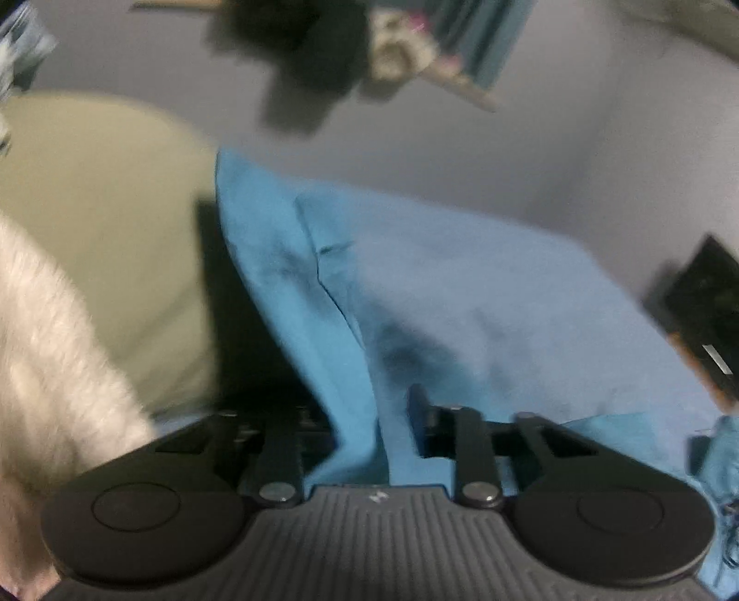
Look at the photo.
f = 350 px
<question>i need the depth for the point at x=492, y=290
No need to be exact.</question>
<answer>Looks like 0.50 meters.</answer>
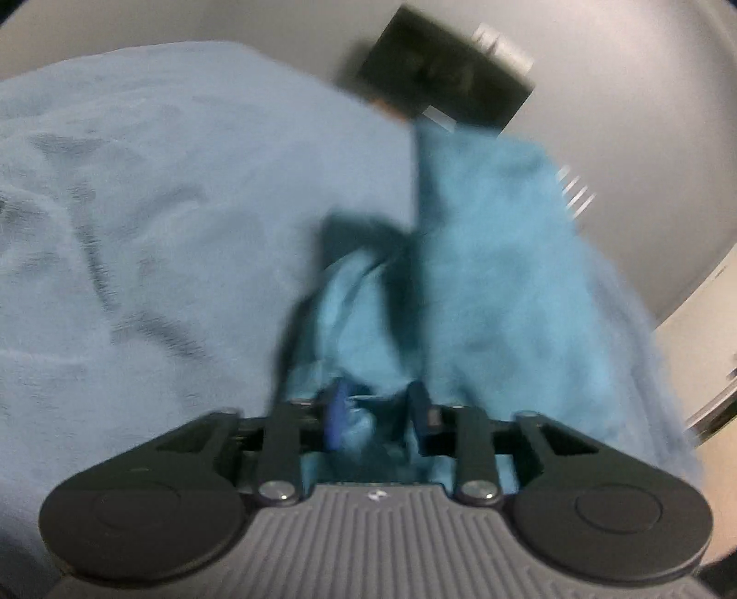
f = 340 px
<question>i need the depth for the point at x=203, y=343
No need to be exact.</question>
<answer>Looks like 0.18 meters.</answer>
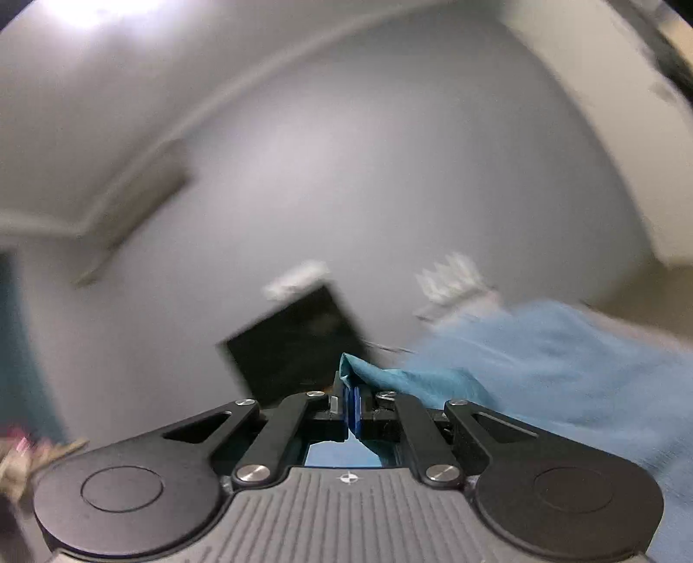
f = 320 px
<question>i need the depth for the point at x=603, y=201
No need to be exact.</question>
<answer>Looks like 1.69 meters.</answer>
